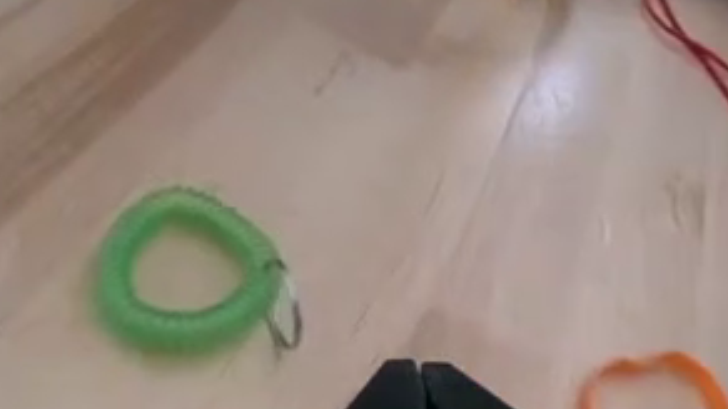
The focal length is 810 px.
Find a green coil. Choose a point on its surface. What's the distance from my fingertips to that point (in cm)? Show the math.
Where the fingertips would meet: at (423, 405), depth ≈ 11.0 cm
Green coil: at (160, 330), depth ≈ 20.2 cm
Forward = object depth − fingertip depth = 20.2 − 11.0 = 9.2 cm
Right of the fingertips ≈ -5.7 cm
Down from the fingertips ≈ -0.3 cm
Total distance = √(forward² + right² + down²) = √(9.2² + (-5.7)² + (-0.3)²) = 10.8 cm
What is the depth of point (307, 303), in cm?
22.9
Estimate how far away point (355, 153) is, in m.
0.28
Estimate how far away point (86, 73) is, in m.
0.25
